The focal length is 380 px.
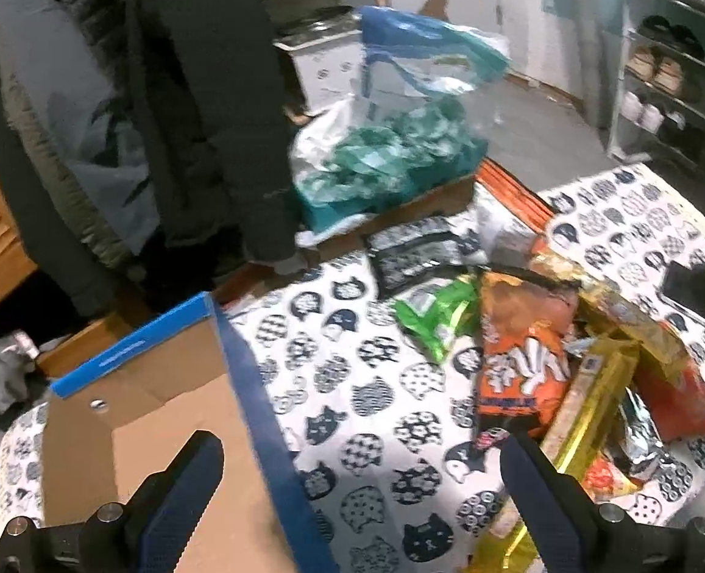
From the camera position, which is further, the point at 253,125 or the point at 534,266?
the point at 253,125

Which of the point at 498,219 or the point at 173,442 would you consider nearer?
the point at 498,219

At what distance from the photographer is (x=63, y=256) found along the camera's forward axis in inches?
20.07

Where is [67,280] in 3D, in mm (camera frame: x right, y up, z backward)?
(-516, 28, -535)

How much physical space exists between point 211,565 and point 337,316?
281 mm

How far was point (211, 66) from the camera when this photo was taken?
0.406 m

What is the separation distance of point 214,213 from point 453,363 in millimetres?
492

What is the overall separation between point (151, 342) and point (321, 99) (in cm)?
62.6

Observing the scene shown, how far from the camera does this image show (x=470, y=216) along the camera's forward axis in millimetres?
446

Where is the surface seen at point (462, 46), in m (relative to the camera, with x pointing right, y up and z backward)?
(0.152, 0.349, -0.438)

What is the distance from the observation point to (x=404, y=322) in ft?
1.141

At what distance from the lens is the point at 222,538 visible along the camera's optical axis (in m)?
0.269

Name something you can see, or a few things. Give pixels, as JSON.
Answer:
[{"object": "shoe rack", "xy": [661, 66]}]

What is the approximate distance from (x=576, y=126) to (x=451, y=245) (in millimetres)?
1398

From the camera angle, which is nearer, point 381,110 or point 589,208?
point 589,208

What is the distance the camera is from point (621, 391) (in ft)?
0.722

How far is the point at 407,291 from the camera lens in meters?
0.408

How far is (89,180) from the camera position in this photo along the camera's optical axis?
0.465 m
